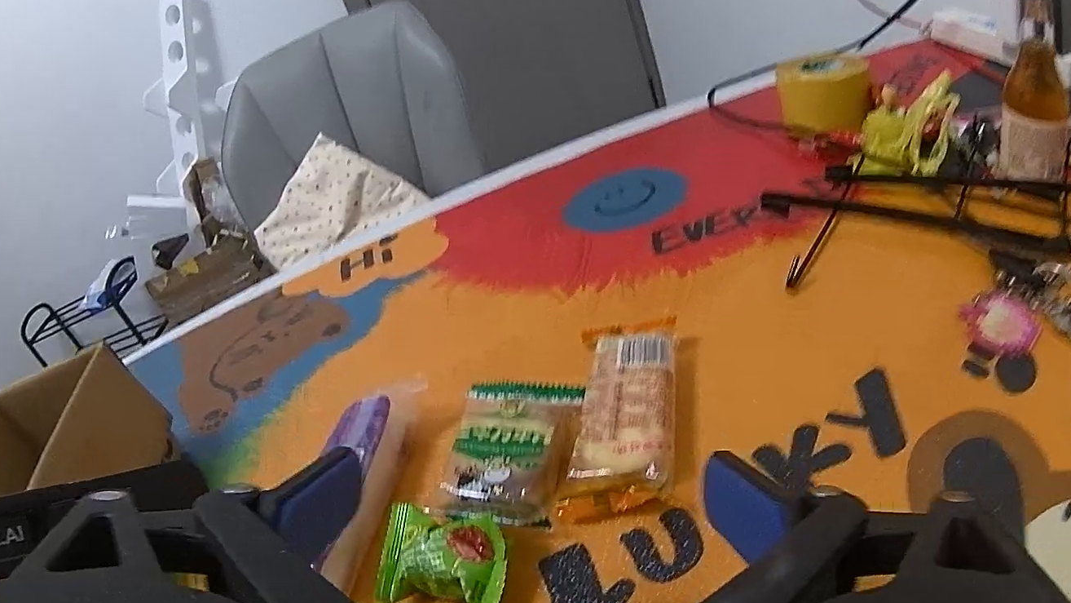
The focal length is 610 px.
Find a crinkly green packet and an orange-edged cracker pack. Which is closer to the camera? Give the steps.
Crinkly green packet: pixel (445, 559), depth ~ 22.2 cm
Orange-edged cracker pack: pixel (624, 416), depth ~ 25.3 cm
Comparison: 22.2 < 25.3
Closer to the camera: crinkly green packet
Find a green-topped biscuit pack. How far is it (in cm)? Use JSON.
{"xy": [506, 453], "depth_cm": 26.2}
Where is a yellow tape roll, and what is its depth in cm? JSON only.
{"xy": [824, 90], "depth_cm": 39.9}
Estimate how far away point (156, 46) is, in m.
1.55
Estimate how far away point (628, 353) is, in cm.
28.4
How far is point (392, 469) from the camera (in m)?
0.29
